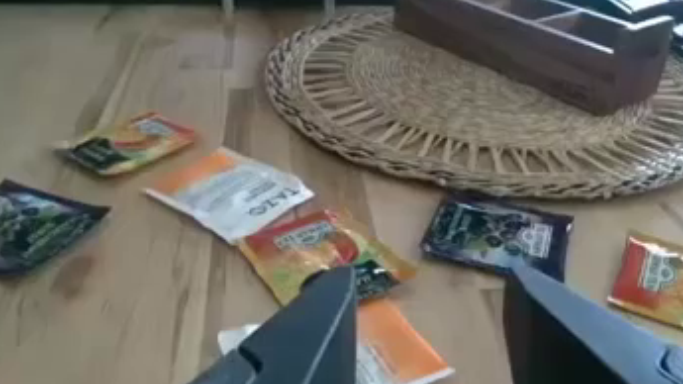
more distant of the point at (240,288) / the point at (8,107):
the point at (8,107)
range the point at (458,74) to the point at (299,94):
13.8 cm
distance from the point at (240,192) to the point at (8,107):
21.2 cm
